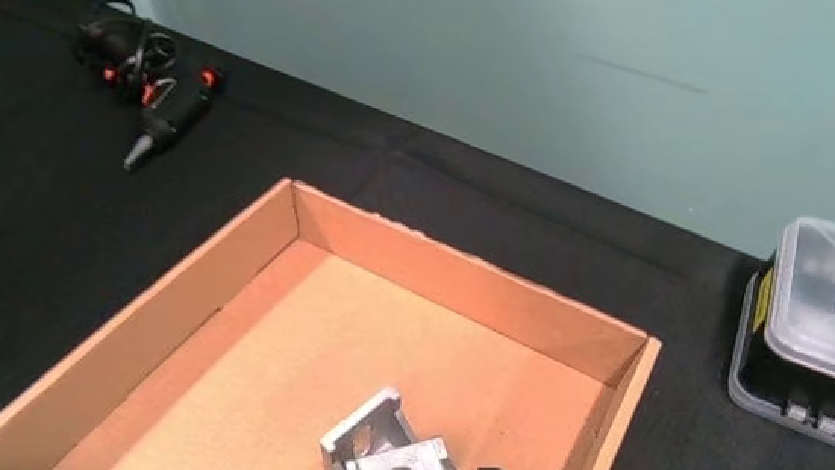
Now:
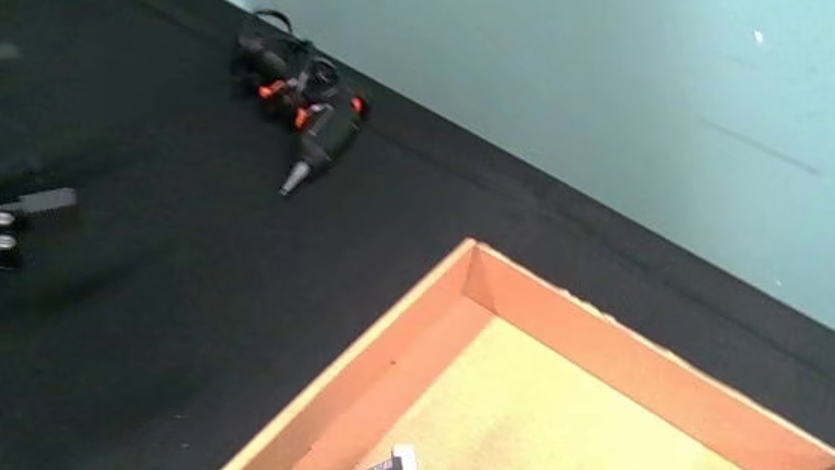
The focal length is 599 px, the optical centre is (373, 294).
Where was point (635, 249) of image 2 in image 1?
[483, 176]
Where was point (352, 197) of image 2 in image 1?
[198, 164]
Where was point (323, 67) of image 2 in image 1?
[162, 42]
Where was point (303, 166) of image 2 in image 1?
[146, 139]
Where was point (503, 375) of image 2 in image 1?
[331, 308]
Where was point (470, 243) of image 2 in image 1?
[285, 182]
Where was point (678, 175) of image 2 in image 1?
[575, 115]
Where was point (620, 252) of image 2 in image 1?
[467, 181]
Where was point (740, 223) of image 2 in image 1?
[642, 154]
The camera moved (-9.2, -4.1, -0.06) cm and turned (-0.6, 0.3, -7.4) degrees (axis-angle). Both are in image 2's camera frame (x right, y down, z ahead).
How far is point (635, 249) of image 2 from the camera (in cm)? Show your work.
Match in image 1: (483, 176)
Lens distortion: small
Corrected for the turn = (483, 176) rotated by (0.6, -0.3, 7.4) degrees = (495, 185)
Disparity in x = 495 - 635 = -140 px
Pixels from centre = 495 - 373 = 122 px
Depth = (focal length * move right - pixels from centre * move ahead) / disparity = (599 * (-9.2) - 122 * (-0.06)) / (-140) = (-5510.8 - (-7.32)) / (-140) = -5503.48 / (-140) = 39.3 cm
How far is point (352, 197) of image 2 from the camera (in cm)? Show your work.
Match in image 1: (198, 164)
Lens distortion: small
Corrected for the turn = (198, 164) rotated by (0.6, -0.3, 7.4) degrees = (213, 135)
Disparity in x = 213 - 352 = -139 px
Pixels from centre = 213 - 373 = -160 px
Depth = (focal length * move right - pixels from centre * move ahead) / disparity = (599 * (-9.2) - (-160) * (-0.06)) / (-139) = (-5510.8 - 9.6) / (-139) = -5520.4 / (-139) = 39.7 cm
